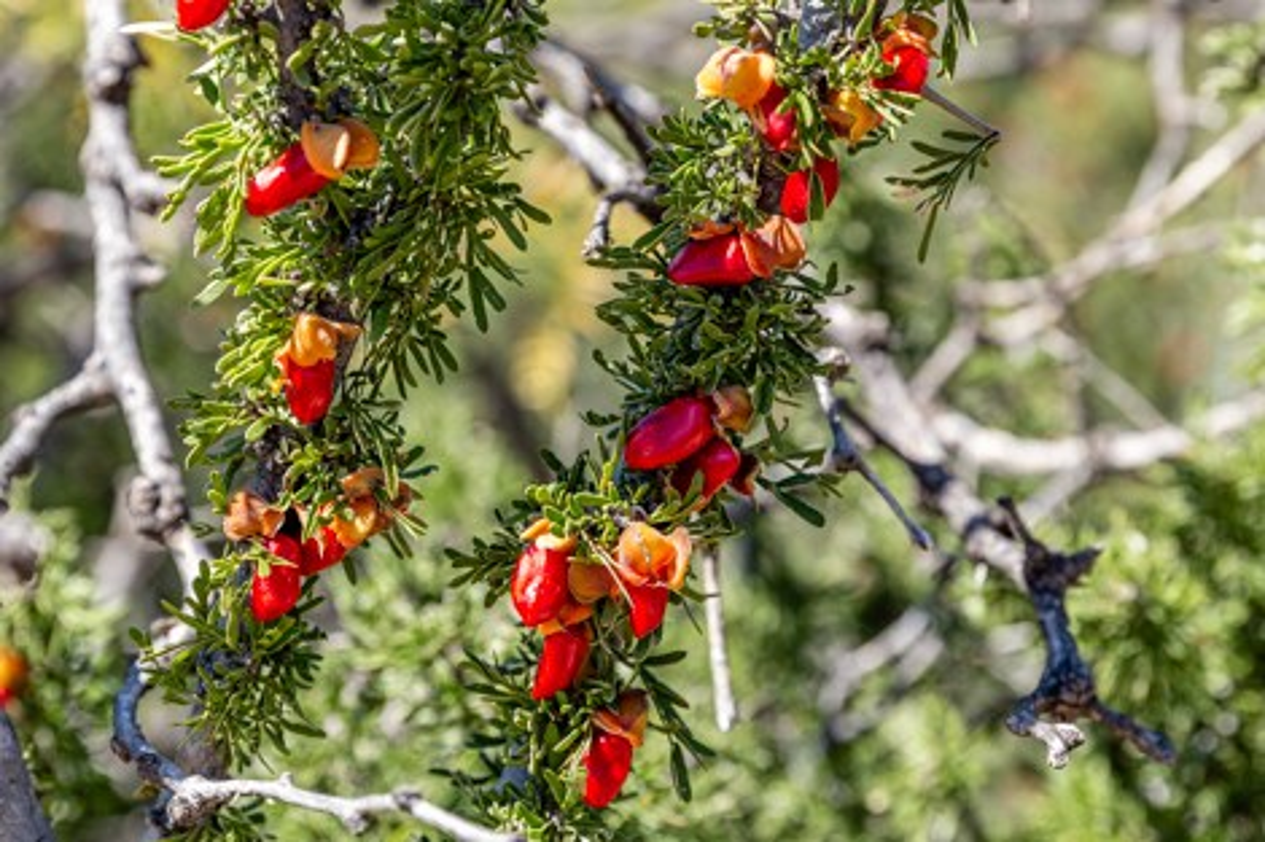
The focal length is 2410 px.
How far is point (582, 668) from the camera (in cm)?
33.9
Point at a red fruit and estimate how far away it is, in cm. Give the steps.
Pixel: (671, 434)
Opposite edges: (625, 464), (714, 404)
Size in the image = √((714 − 625)² + (464 − 404)²) = 107 px
Physical size ≈ 1.4 cm
Distance = focal length × physical size ÷ size in the image = 2410 × 1.4 ÷ 107 = 31.5 cm
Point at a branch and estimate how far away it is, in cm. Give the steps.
Pixel: (986, 542)
Opposite edges: (835, 305), (1153, 757)
Size in the image = √((1153 − 835)² + (757 − 305)²) = 553 px
Physical size ≈ 9.8 cm
Distance = focal length × physical size ÷ size in the image = 2410 × 9.8 ÷ 553 = 42.7 cm
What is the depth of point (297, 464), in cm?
33.3
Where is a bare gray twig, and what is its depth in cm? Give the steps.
Pixel: (213, 797)
Opposite edges: (111, 743), (515, 840)
Size in the image = √((515 − 111)² + (840 − 743)²) = 415 px
Physical size ≈ 5.8 cm
Distance = focal length × physical size ÷ size in the image = 2410 × 5.8 ÷ 415 = 33.7 cm
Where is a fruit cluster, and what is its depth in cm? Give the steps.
Pixel: (687, 418)
Opposite edges: (585, 800), (886, 20)
Size in the image = √((886 − 585)² + (800 − 20)²) = 836 px
Physical size ≈ 11.3 cm
Distance = focal length × physical size ÷ size in the image = 2410 × 11.3 ÷ 836 = 32.6 cm
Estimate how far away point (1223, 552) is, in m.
0.546
